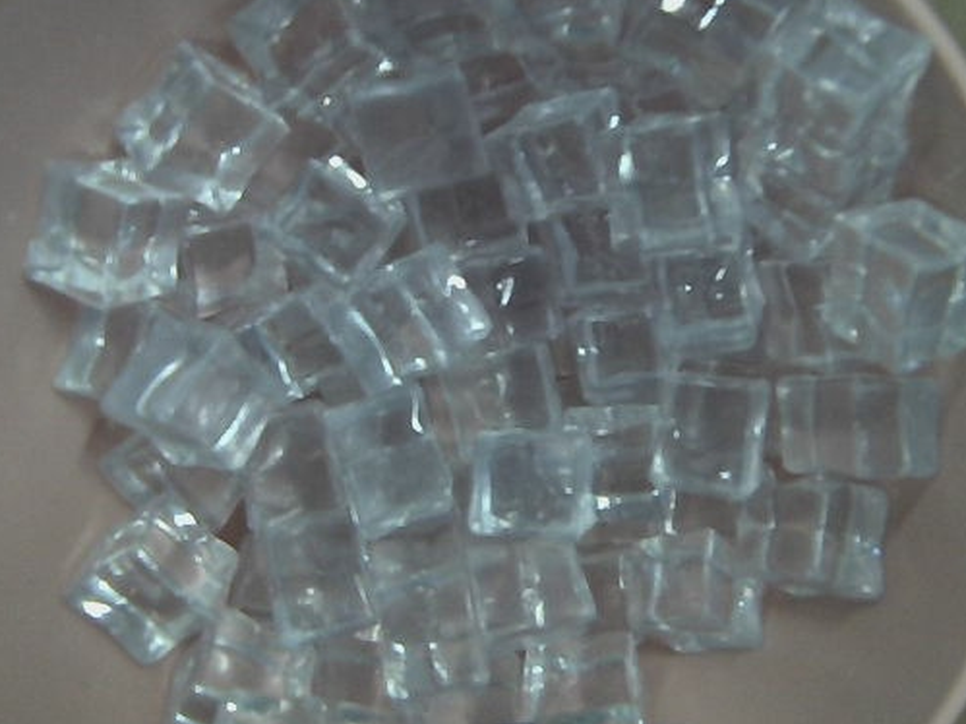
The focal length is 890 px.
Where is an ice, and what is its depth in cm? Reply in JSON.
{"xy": [198, 134], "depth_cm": 17.6}
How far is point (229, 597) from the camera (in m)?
0.183
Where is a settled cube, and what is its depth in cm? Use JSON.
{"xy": [103, 246], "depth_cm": 17.5}
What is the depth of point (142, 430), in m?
0.173
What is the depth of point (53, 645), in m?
0.170
